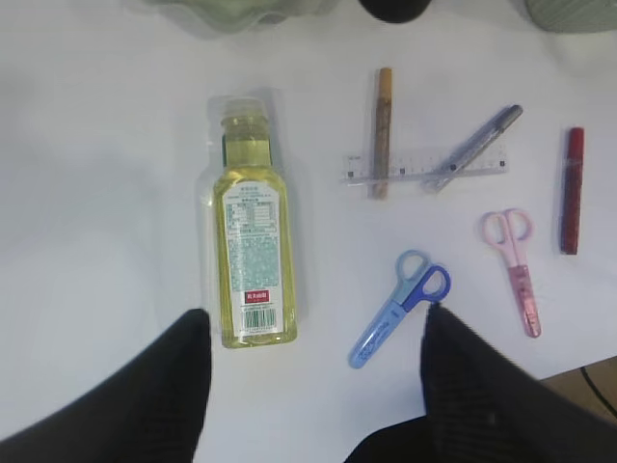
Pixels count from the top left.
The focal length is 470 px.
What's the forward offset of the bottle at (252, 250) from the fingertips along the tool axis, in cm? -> 22.7
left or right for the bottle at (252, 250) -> left
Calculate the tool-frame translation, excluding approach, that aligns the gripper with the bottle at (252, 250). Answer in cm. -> left 4.7 / down 8.2
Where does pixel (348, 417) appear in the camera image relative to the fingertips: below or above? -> below
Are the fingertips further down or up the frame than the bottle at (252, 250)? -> down
